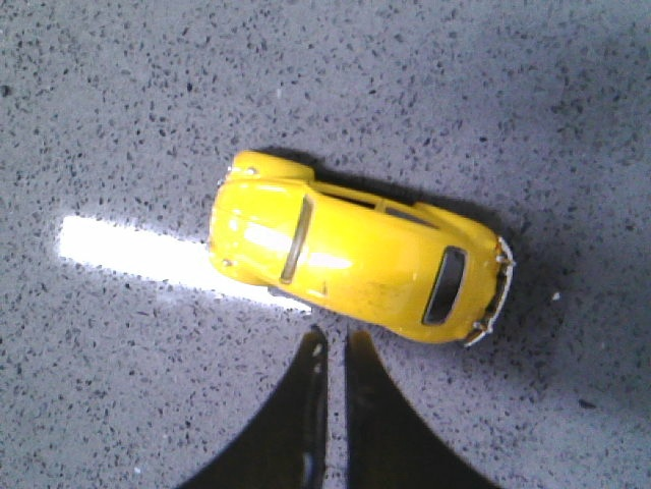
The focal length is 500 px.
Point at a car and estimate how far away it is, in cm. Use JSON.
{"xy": [419, 270], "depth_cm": 15.4}
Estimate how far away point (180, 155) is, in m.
0.201
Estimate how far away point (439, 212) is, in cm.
17.2
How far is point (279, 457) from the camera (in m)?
0.068
